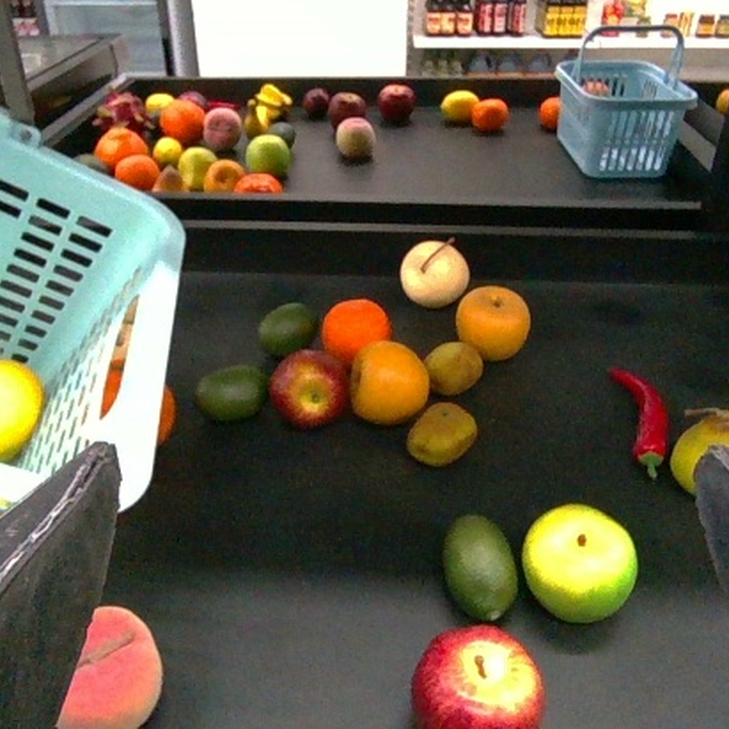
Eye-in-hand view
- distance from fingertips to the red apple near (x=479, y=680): 386 millimetres
